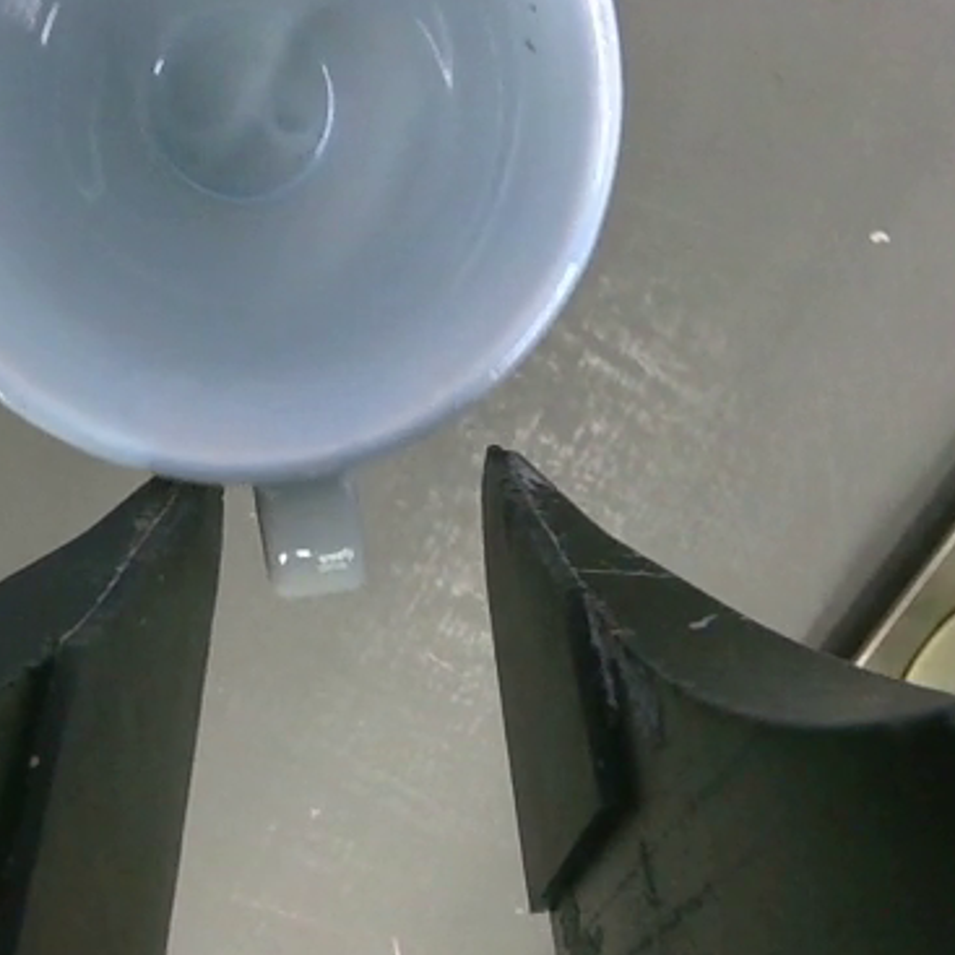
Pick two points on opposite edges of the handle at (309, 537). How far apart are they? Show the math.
True size ≈ 1.3 cm
Edges: (264, 544), (359, 531)
Size in the image = √((359 - 264)² + (544 - 531)²) = 96 px
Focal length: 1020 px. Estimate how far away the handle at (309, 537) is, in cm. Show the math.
Distance = focal length × true size / size in the image = 1020 × 1.3 / 96 = 13.8 cm
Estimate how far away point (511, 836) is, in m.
0.25
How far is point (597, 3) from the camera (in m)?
0.11
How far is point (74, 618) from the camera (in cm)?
8.6
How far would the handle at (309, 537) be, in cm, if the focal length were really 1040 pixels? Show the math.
Distance = focal length × true size / size in the image = 1040 × 1.3 / 96 = 14.1 cm
